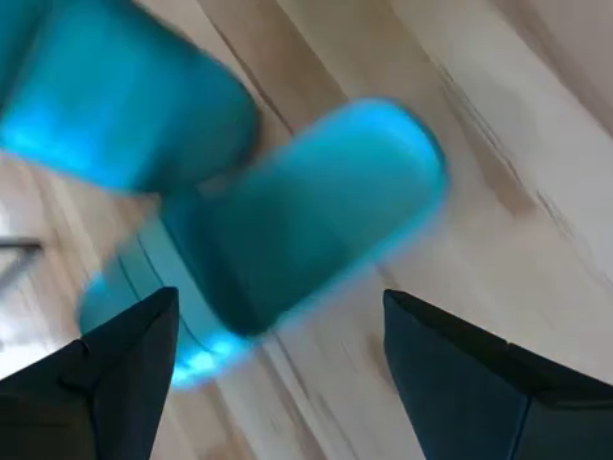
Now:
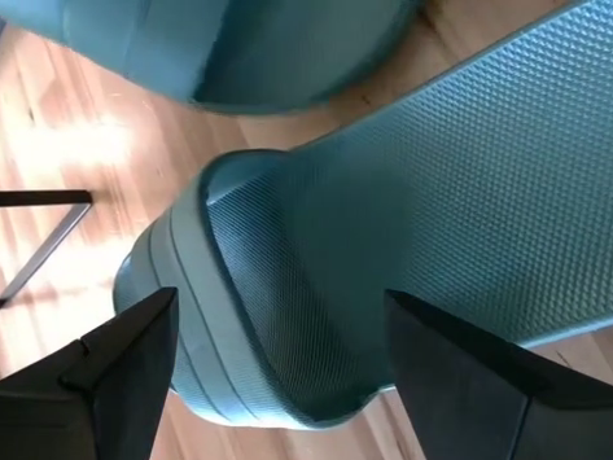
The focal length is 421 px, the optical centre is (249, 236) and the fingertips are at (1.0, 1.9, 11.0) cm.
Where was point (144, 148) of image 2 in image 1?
[96, 206]
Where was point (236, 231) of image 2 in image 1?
[188, 244]
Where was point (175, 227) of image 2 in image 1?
[147, 246]
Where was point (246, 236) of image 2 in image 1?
[194, 247]
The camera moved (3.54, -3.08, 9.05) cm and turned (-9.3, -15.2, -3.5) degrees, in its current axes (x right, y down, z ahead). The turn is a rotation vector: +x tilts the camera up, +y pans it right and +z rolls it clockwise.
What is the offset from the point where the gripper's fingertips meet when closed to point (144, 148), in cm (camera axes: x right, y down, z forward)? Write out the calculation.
Match in image 1: (96, 206)
Lens distortion: small
With the camera's turn undone = (96, 206) rotated by (9.3, 15.2, 3.5) degrees = (216, 134)
Disparity in x = 216 - 144 = 72 px
Pixels from centre = 216 - 249 = -33 px
Depth = (focal length * move right - pixels from centre * move ahead) / disparity = (421 * 3.54 - (-33) * 9.05) / 72 = (1490.34 - (-298.65)) / 72 = 1788.99 / 72 = 24.8 cm
Right of the camera = (x - centre x) * depth / focal length = (144 - 249) * 24.8 / 421 = -6.2 cm
Down from the camera = (y - centre y) * depth / focal length = (148 - 236) * 24.8 / 421 = -5.2 cm
Offset = (right, down, depth) - fingertips = (-6.2, -5.2, 24.8) - (1.0, 1.9, 11.0) = (-7.2, -7.1, 13.8) cm
Would the fingertips close on that exact spot? no
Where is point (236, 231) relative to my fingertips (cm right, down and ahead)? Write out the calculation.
Match in image 1: (188, 244)
Lens distortion: small
With the camera's turn undone = (188, 244) rotated by (9.3, 15.2, 3.5) degrees = (302, 175)
Disparity in x = 302 - 236 = 66 px
Pixels from centre = 302 - 249 = 53 px
Depth = (focal length * move right - pixels from centre * move ahead) / disparity = (421 * 3.54 - 53 * 9.05) / 66 = (1490.34 - 479.65) / 66 = 1010.69 / 66 = 15.3 cm
Right of the camera = (x - centre x) * depth / focal length = (236 - 249) * 15.3 / 421 = -0.5 cm
Down from the camera = (y - centre y) * depth / focal length = (231 - 236) * 15.3 / 421 = -0.2 cm
Offset = (right, down, depth) - fingertips = (-0.5, -0.2, 15.3) - (1.0, 1.9, 11.0) = (-1.5, -2.1, 4.3) cm
Would the fingertips close on that exact spot? no
